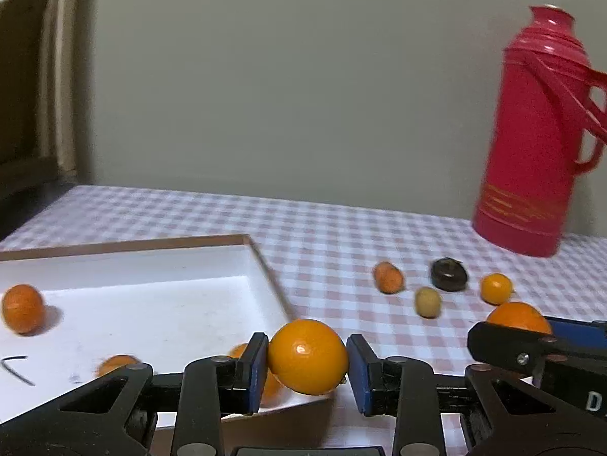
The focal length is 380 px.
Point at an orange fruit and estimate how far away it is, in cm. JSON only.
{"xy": [307, 357], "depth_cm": 13.5}
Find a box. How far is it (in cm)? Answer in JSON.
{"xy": [165, 302], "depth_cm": 31.8}
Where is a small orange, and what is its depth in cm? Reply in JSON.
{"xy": [496, 286], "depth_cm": 35.5}
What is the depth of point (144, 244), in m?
0.33
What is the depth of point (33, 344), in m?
0.24
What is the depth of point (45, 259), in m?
0.29
